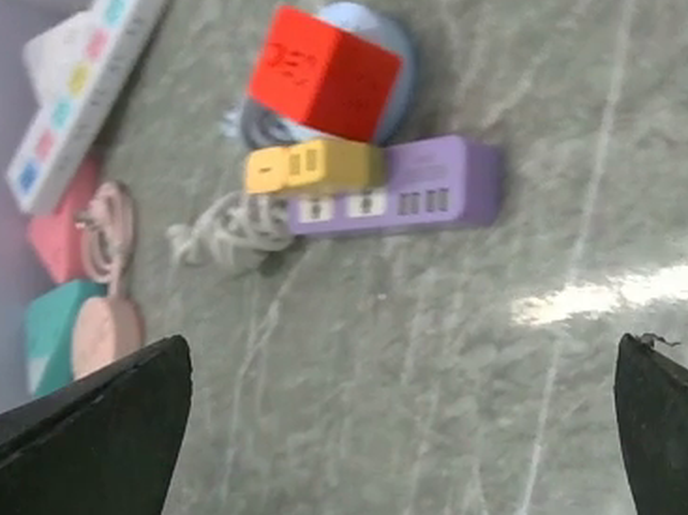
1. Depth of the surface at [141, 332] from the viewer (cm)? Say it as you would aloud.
Seventy-four centimetres
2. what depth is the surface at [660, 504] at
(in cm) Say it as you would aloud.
Eleven centimetres
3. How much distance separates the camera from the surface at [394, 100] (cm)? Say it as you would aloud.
Forty-seven centimetres
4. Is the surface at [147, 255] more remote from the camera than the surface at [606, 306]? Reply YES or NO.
YES
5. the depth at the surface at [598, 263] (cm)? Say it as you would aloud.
Thirty-seven centimetres
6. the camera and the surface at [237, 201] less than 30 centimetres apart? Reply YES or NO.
NO
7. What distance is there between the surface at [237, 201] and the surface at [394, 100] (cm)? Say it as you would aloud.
Sixteen centimetres
